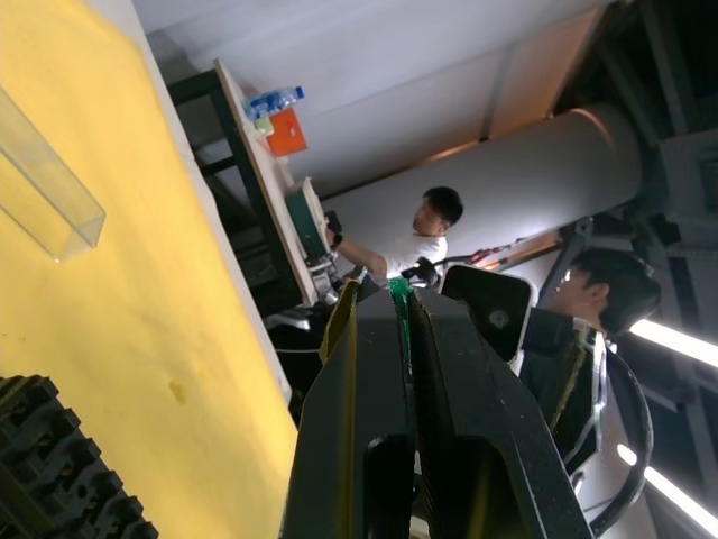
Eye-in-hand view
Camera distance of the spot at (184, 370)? 335 millimeters
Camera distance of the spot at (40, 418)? 152 millimeters
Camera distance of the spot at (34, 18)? 317 millimeters
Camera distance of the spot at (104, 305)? 261 millimeters
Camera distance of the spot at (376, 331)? 74 millimeters
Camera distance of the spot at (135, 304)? 297 millimeters
